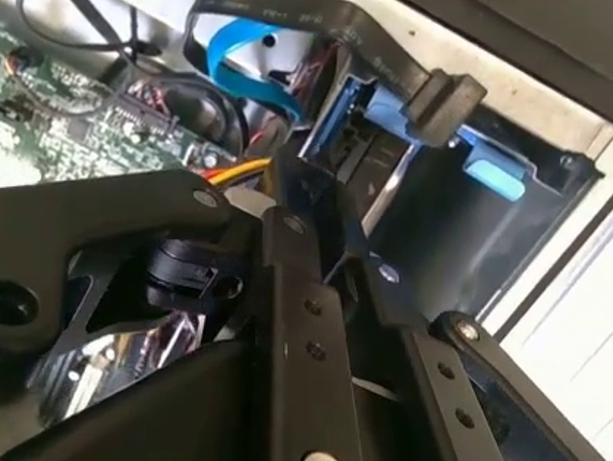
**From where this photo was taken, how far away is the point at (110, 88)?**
about 0.298 metres

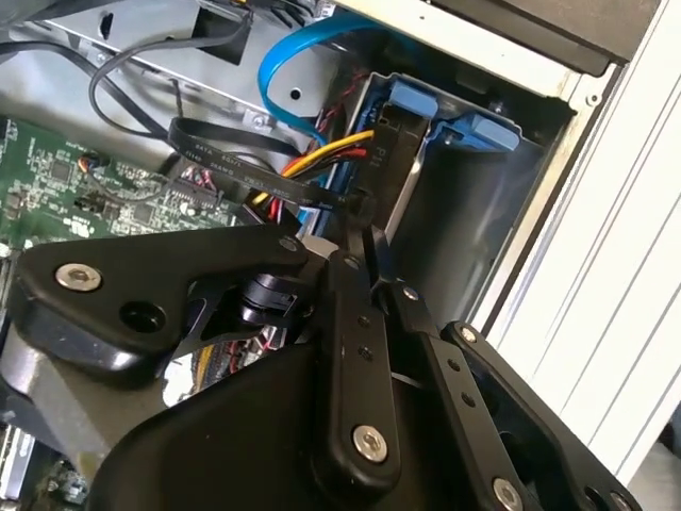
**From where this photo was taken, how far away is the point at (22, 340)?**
about 0.065 metres

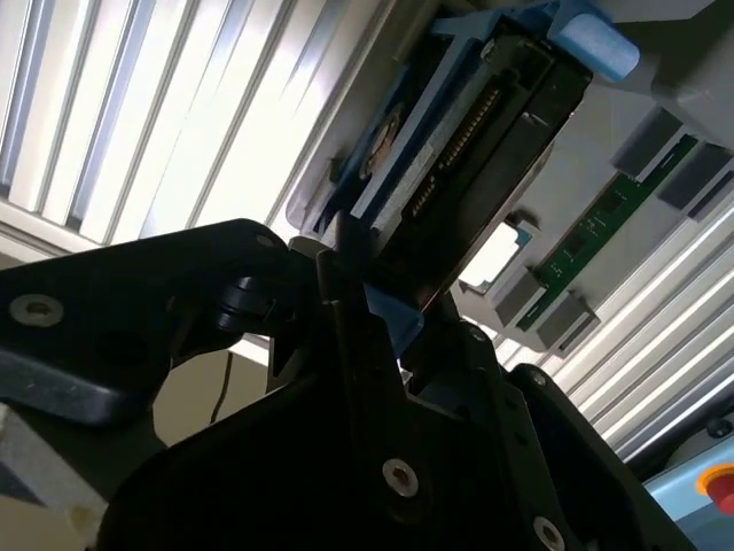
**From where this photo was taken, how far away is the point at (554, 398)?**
about 0.109 metres

